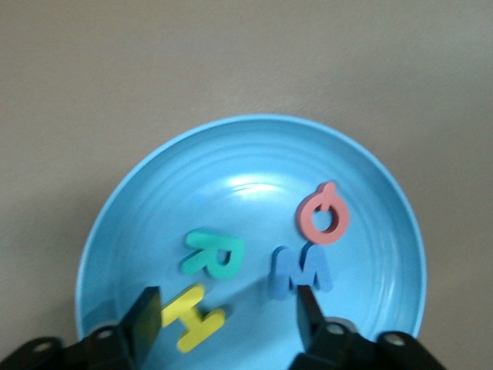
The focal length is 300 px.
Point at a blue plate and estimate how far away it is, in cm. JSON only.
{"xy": [235, 176], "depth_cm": 18.1}
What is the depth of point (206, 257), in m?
0.17
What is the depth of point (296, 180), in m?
0.19
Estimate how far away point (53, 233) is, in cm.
17.1
